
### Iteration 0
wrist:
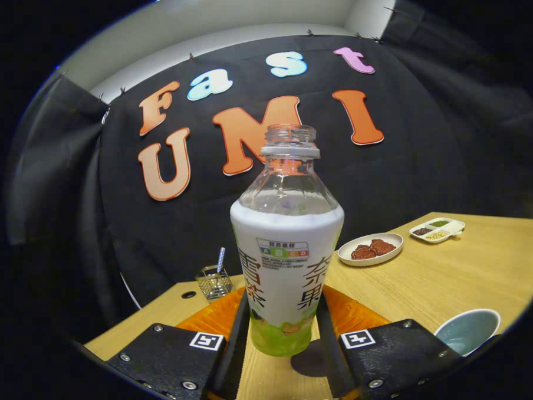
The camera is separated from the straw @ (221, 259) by 46.8 cm.

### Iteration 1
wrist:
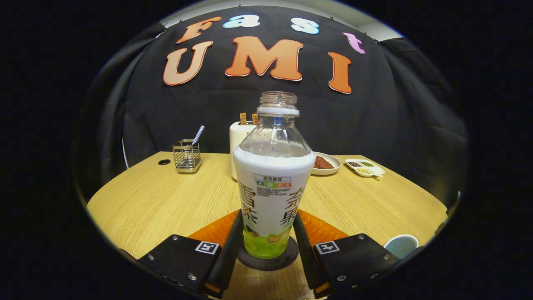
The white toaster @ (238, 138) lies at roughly 30.4 cm from the camera.

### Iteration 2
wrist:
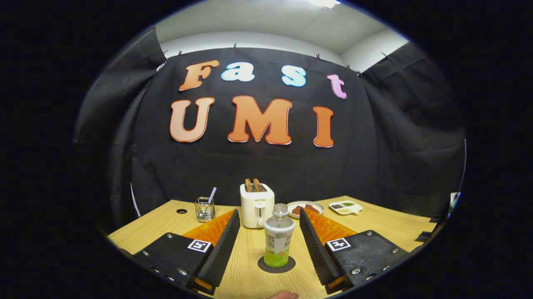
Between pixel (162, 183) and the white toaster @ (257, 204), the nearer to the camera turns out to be the white toaster @ (257, 204).

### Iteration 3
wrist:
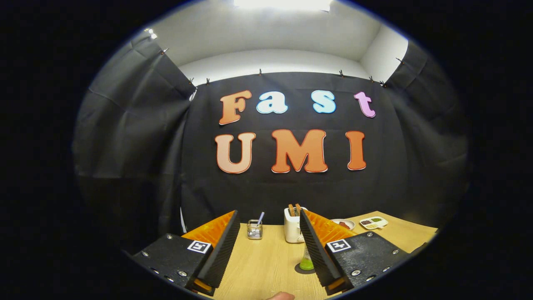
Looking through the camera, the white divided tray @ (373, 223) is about 47.8 cm away.
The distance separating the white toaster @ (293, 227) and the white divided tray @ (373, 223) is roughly 47.3 cm.
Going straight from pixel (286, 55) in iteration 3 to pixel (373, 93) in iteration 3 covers 120.4 cm.
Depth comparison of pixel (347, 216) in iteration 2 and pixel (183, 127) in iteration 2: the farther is pixel (183, 127) in iteration 2.
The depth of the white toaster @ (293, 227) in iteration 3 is 47.2 cm.
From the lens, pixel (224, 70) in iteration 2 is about 68.7 cm away.
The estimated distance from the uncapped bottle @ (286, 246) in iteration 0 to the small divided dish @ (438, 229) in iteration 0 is 55.0 cm.
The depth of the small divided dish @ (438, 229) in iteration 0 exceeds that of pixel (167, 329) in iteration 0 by 30.4 cm.
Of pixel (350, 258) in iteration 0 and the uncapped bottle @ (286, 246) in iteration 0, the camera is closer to the uncapped bottle @ (286, 246) in iteration 0.
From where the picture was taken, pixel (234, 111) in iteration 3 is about 91.5 cm away.
